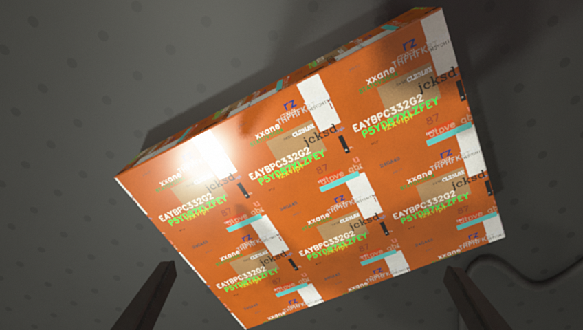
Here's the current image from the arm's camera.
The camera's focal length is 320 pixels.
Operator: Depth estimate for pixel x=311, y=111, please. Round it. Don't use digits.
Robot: Seventeen centimetres.
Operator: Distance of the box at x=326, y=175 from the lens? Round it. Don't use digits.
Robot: Nineteen centimetres.
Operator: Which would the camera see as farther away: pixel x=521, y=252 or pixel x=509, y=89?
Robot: Pixel x=521, y=252.
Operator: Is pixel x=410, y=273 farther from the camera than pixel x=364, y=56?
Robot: Yes.
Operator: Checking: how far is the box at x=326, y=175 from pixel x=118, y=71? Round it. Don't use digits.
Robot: Fourteen centimetres.
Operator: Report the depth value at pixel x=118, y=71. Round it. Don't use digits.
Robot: Twenty centimetres.
